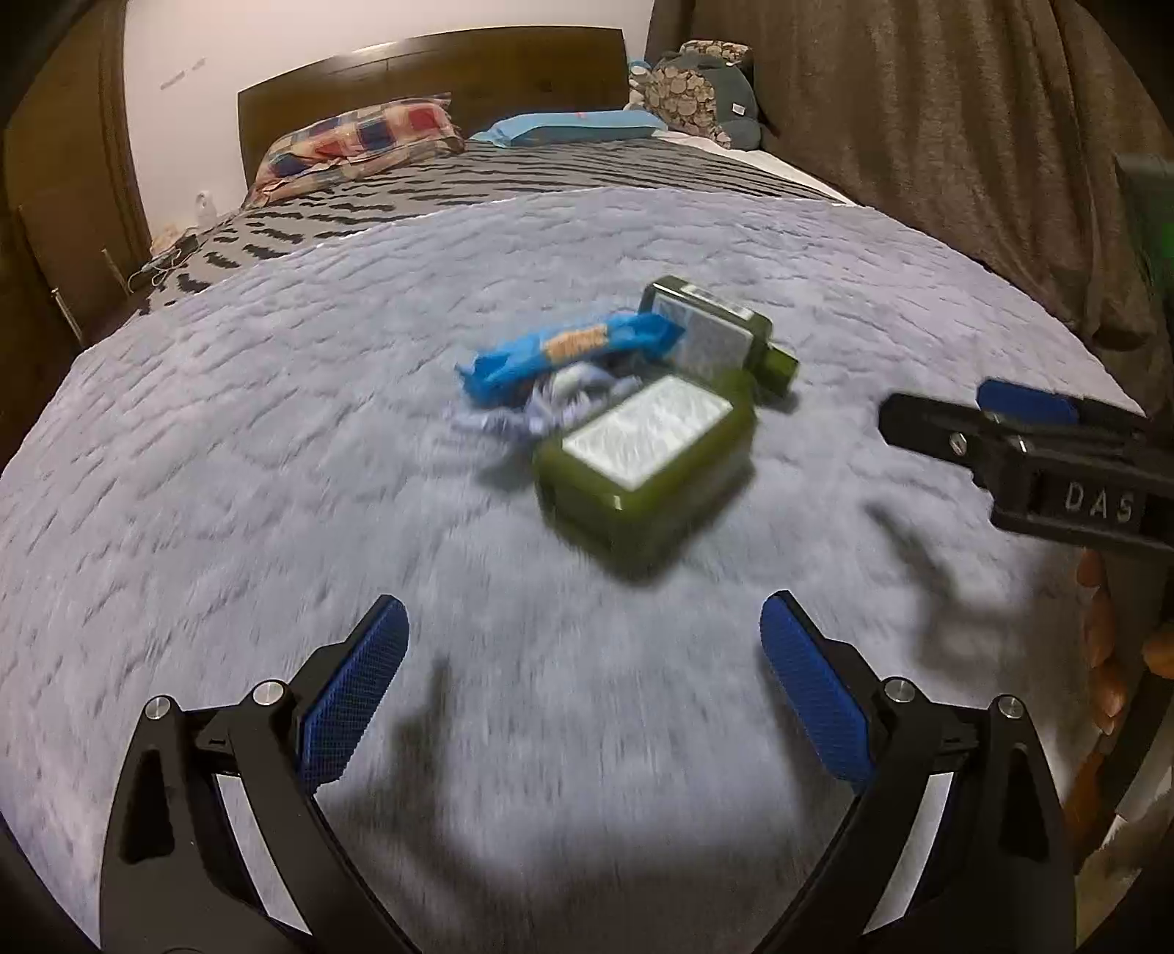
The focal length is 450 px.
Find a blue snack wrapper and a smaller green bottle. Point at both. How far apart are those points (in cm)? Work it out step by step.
Blue snack wrapper: pixel (495, 376), depth: about 17.3 cm
Smaller green bottle: pixel (723, 336), depth: about 19.4 cm
Offset in the image plane: about 10.1 cm
Depth offset = 19.4 - 17.3 = 2.1 cm
Straight-line distance = sqrt(offset in the image plane^2 + depth offset^2) = sqrt(10.1^2 + 2.1^2) = 10.3 cm
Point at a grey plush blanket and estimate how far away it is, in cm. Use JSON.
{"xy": [580, 763], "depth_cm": 10.4}
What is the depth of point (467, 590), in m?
0.14
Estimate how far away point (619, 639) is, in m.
0.13
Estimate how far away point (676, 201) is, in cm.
47.5
